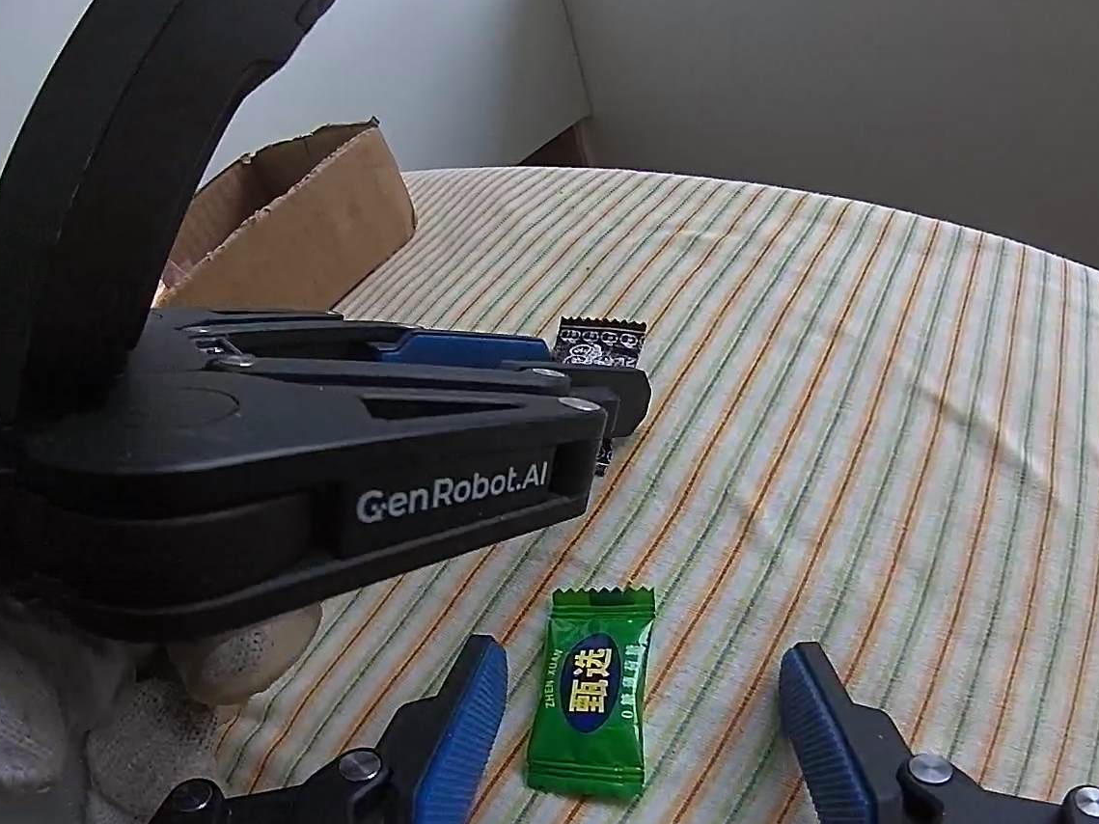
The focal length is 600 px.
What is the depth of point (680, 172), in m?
0.675
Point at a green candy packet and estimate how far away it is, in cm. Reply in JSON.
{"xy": [588, 727], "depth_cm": 11.7}
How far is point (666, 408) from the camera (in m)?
0.168
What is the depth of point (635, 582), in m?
0.140
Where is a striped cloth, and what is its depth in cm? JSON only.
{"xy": [1065, 523], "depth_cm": 12.6}
